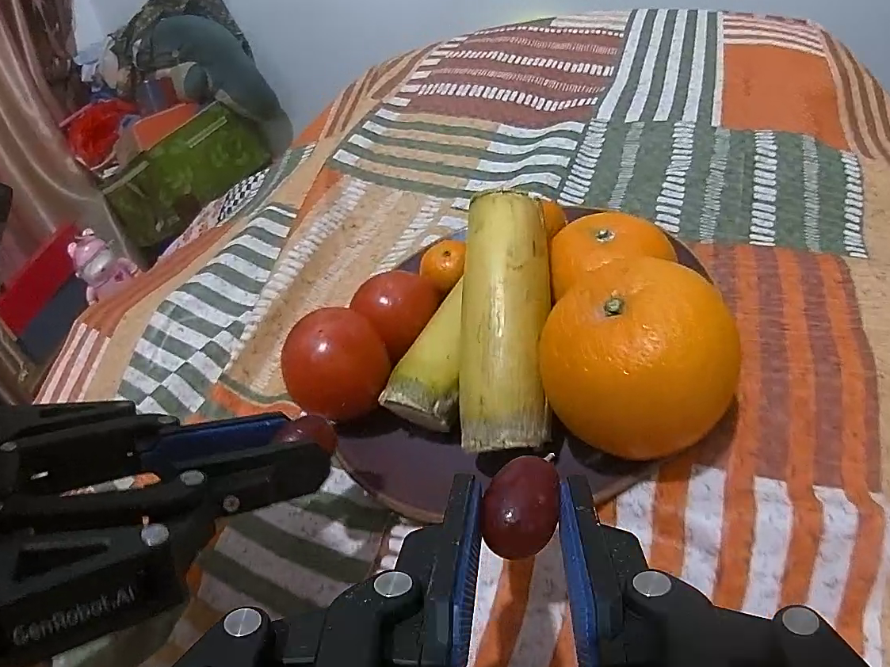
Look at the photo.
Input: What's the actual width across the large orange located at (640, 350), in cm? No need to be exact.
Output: Approximately 6 centimetres.
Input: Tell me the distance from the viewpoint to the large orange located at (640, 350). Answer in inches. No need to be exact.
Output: Approximately 5 inches.
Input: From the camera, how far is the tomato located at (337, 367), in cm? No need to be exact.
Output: Approximately 19 centimetres.
